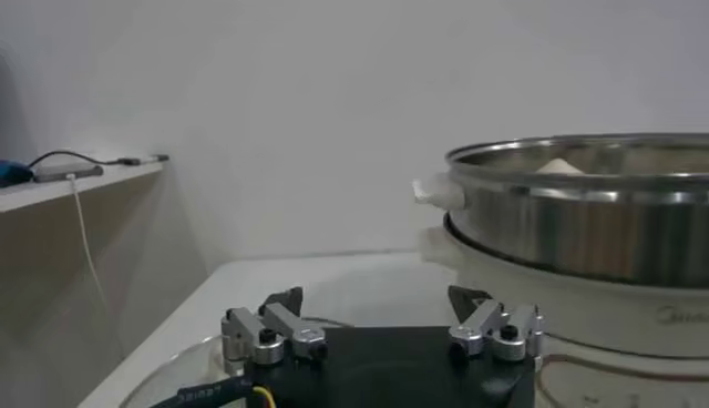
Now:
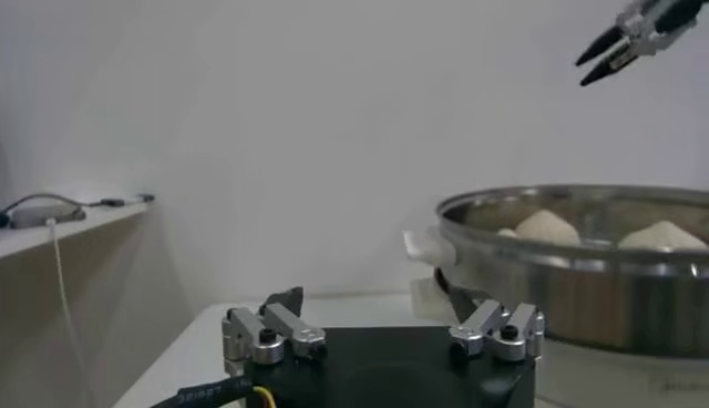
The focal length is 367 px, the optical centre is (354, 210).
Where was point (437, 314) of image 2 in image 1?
[444, 256]
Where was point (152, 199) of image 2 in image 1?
[166, 158]
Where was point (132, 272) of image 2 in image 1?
[150, 230]
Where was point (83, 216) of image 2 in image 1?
[101, 173]
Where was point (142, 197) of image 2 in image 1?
[157, 157]
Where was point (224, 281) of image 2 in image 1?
[238, 239]
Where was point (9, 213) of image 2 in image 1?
[32, 168]
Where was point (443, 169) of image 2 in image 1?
[457, 125]
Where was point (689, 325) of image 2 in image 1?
[702, 254]
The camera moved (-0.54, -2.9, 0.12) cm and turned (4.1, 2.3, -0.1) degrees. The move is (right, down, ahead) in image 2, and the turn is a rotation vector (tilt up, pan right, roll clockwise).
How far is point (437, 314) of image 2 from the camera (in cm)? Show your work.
Same point in image 1: (444, 256)
Lens distortion: small
Corrected for the turn = (444, 256) rotated by (-4.1, -2.3, 0.1) degrees = (429, 283)
Shift in y = 283 - 314 = -31 px
Pixels from centre = 283 - 210 = 73 px
Depth = (focal length * move down - pixels from centre * move ahead) / shift = (367 * (-2.9) - 73 * 0.12) / (-31) = (-1064.3 - 8.76) / (-31) = -1073.06 / (-31) = 34.6 cm
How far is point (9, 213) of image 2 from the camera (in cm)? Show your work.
Same point in image 1: (32, 168)
Lens distortion: small
Corrected for the turn = (32, 168) rotated by (-4.1, -2.3, 0.1) degrees = (7, 193)
Shift in y = 193 - 213 = -20 px
Pixels from centre = 193 - 210 = -17 px
Depth = (focal length * move down - pixels from centre * move ahead) / shift = (367 * (-2.9) - (-17) * 0.12) / (-20) = (-1064.3 - (-2.04)) / (-20) = -1062.26 / (-20) = 53.1 cm
